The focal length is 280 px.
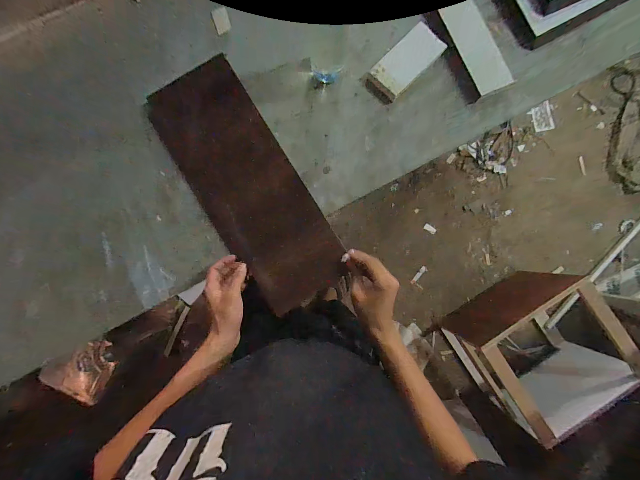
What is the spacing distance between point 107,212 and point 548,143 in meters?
1.645

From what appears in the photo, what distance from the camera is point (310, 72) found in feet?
1.724

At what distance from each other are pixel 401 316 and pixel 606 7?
112.6 cm

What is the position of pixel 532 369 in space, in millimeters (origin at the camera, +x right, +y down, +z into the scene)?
(1029, 630, 1342)

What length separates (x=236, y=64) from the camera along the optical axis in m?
0.516

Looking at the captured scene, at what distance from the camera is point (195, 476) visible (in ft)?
0.564

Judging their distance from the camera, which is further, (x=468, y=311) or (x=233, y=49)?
(x=468, y=311)

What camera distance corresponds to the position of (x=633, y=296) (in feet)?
3.745

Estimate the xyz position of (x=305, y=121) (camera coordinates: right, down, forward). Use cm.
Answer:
(-2.8, -22.3, 52.3)

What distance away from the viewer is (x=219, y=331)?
0.397 meters

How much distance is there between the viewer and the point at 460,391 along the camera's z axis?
1241mm

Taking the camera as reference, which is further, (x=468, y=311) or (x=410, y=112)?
(x=468, y=311)

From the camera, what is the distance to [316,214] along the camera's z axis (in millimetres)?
503

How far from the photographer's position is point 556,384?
1.283 meters

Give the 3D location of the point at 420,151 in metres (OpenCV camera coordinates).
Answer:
(0.188, -0.166, 0.518)

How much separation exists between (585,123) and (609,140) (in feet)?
0.399

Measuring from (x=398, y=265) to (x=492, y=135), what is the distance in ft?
2.395

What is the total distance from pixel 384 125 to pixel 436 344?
115.7 cm

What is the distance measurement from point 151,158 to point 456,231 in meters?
1.285

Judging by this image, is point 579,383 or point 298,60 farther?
point 579,383

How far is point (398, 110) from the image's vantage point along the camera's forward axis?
0.519 meters
